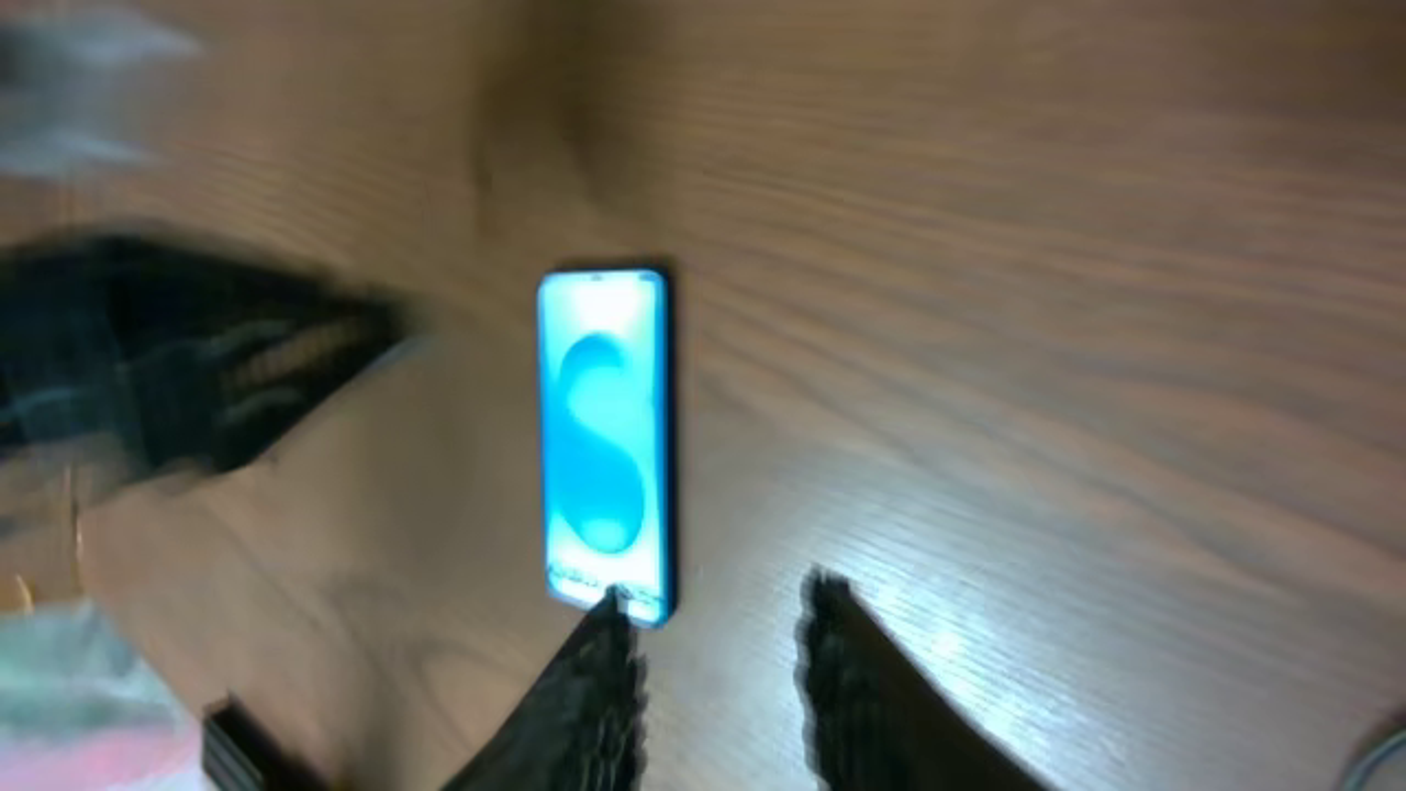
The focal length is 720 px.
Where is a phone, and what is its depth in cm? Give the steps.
Position in the image: (603, 306)
Endpoints: (604, 269), (611, 586)
Apparent span = sqrt((611 - 604)**2 + (586 - 269)**2) = 317 px
Physical span ~ 14.3 cm
Depth = focal length * physical span / apparent span = 720 * 14.3 / 317 = 32.5 cm
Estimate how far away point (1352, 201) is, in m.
0.18
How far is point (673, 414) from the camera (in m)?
0.31
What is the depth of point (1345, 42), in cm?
18.0
